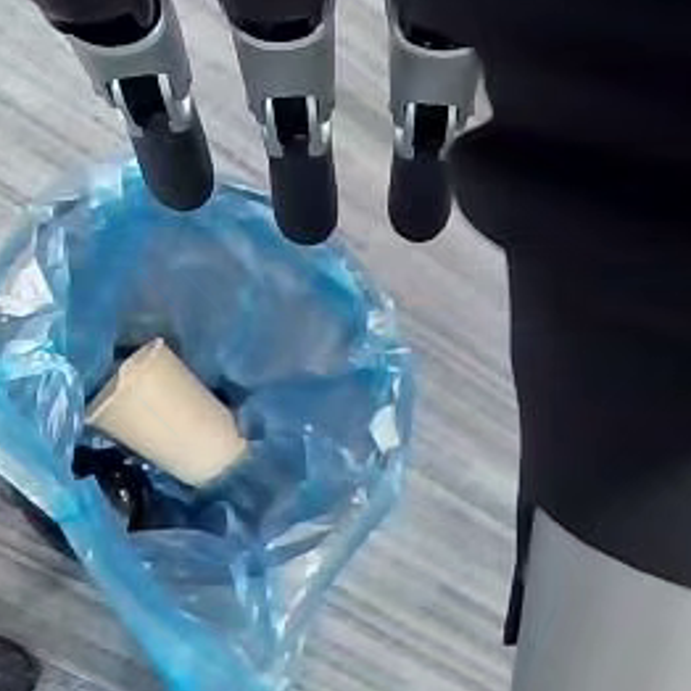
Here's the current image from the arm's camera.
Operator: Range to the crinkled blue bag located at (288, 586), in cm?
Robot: 48.3 centimeters.
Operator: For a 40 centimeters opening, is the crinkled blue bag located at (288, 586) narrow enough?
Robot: Yes.
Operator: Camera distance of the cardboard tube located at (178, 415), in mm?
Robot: 515 millimeters.
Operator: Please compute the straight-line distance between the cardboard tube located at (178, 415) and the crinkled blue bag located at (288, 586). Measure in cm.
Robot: 13.1 centimeters.
